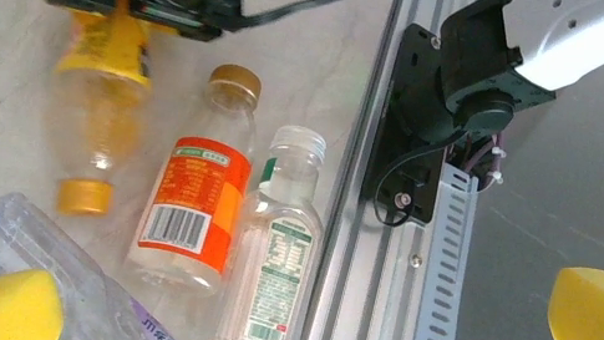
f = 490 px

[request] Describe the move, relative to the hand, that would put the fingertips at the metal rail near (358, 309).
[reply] Right: 44 millimetres, then down: 232 millimetres, then forward: 205 millimetres
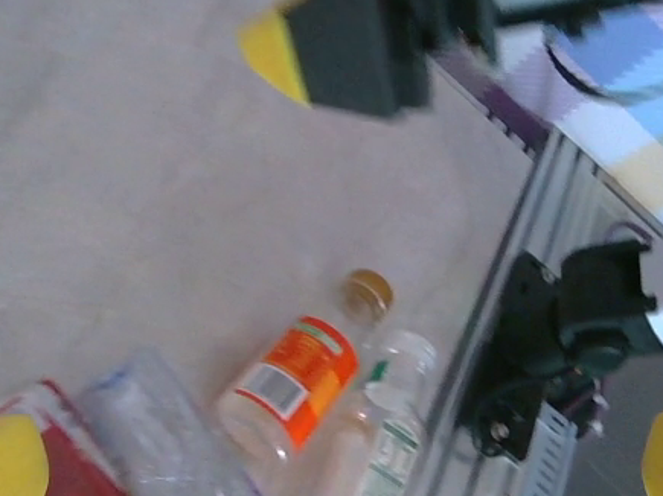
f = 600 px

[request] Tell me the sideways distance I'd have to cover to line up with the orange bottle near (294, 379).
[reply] Left: 27 millimetres
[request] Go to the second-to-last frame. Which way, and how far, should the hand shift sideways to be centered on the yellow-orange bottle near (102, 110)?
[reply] Left: 124 millimetres
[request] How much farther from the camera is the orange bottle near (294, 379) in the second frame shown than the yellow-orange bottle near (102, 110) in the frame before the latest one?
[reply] 57 millimetres
